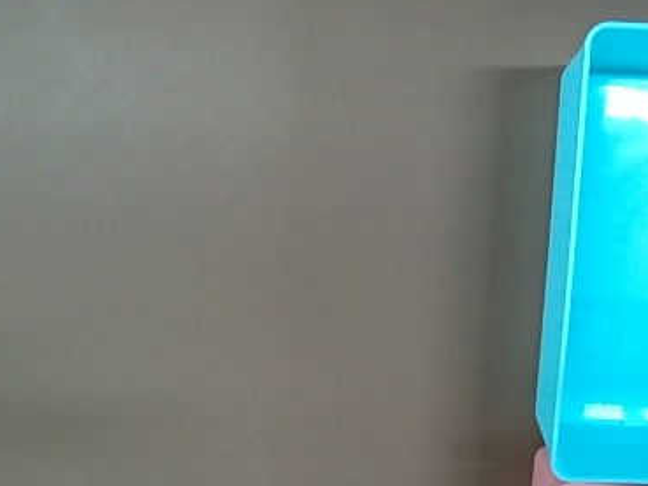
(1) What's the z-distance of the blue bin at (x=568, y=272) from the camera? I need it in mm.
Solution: 464mm
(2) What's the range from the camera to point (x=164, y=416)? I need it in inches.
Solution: 23.6in
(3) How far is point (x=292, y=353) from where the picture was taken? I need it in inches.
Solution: 23.0in
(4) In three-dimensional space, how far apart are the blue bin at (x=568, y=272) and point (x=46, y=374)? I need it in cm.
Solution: 44.7cm
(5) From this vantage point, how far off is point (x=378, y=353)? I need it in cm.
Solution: 57.7cm
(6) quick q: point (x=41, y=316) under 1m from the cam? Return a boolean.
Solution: true
